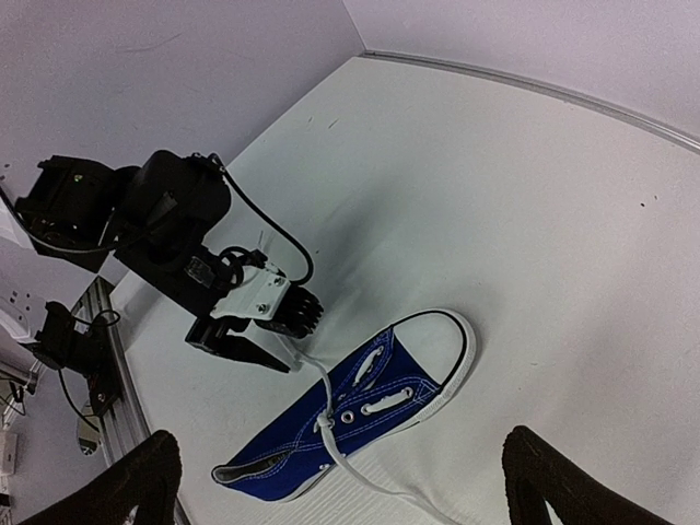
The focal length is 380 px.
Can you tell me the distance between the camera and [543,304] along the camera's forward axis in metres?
0.308

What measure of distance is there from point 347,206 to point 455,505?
1.197 feet

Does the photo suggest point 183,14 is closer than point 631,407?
No

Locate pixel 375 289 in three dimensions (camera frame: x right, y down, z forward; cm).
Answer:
(3.6, 2.7, 39.7)

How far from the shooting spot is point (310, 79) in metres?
0.719

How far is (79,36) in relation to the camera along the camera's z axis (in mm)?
421

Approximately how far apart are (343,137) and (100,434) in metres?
0.596

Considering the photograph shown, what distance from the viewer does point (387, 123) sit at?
0.542 m

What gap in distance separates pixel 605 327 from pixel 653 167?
20.7 cm

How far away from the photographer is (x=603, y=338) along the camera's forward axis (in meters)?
0.266

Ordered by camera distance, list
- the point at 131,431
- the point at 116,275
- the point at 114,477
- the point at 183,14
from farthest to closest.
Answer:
the point at 116,275 → the point at 183,14 → the point at 131,431 → the point at 114,477

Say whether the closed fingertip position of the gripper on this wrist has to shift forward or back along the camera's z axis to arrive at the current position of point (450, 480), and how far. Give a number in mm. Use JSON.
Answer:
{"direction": "forward", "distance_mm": 171}

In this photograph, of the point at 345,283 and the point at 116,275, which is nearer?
the point at 345,283

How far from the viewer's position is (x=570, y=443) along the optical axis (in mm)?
237

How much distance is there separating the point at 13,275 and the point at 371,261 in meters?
0.683

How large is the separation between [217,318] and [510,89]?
0.490 metres

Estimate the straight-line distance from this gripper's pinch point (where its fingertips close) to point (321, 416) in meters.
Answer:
0.196

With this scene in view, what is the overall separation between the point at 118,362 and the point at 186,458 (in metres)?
0.227

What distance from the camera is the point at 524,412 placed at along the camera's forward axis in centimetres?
26.8

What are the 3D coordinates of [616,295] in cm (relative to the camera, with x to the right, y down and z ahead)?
(24.7, 2.9, 27.7)

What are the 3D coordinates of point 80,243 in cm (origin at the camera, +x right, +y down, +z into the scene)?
(-20.2, -1.6, 24.4)

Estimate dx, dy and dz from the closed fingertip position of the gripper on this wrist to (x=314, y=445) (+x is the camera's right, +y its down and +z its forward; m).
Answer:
(-0.023, 0.089, 0.175)

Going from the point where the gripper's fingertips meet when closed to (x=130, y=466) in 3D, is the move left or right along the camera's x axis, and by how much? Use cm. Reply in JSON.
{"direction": "left", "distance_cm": 5.2}

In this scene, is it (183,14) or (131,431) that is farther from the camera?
(183,14)

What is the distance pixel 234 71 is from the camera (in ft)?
2.027

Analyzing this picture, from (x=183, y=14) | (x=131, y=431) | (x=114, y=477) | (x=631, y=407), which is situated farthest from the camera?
(x=183, y=14)

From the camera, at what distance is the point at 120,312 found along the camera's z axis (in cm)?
60.0
